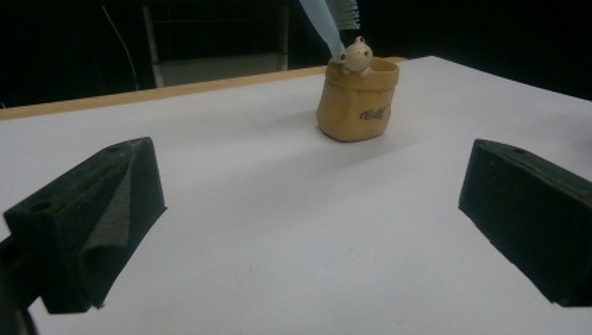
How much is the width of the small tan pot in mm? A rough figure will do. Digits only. 108
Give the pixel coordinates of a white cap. Not in this picture.
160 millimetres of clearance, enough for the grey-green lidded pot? No grey-green lidded pot in view.
